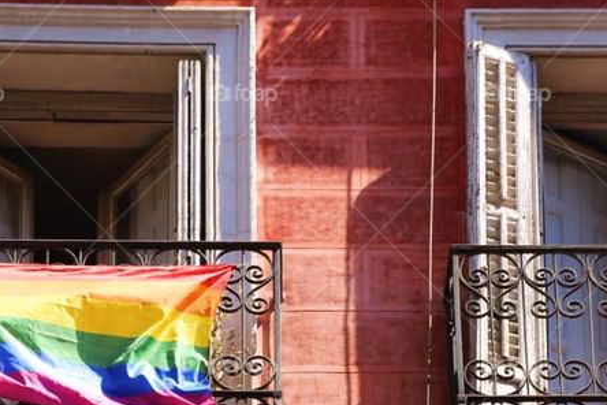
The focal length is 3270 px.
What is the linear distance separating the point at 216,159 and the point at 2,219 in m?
1.89

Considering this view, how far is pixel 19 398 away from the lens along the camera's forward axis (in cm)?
1776

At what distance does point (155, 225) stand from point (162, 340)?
210 centimetres

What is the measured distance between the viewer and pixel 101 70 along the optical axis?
1974 cm

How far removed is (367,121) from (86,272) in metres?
2.08

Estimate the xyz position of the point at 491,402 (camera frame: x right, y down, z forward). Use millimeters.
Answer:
(1042, 1110, 18207)

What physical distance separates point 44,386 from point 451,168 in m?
2.87

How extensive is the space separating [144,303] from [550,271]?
2.35 metres

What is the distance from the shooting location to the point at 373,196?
19.0m

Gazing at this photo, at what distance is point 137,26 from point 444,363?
9.12 feet

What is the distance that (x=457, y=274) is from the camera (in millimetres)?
18545

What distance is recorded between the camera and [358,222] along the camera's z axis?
18946 mm

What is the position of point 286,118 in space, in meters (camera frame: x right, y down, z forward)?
(-0.10, -0.49, 19.19)

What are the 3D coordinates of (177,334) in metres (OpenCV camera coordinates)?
(-0.70, 0.73, 18.03)

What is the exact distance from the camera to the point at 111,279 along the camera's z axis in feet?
59.5

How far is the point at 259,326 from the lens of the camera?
1851 cm

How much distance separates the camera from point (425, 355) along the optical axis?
18614 mm

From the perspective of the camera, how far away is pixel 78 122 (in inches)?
795
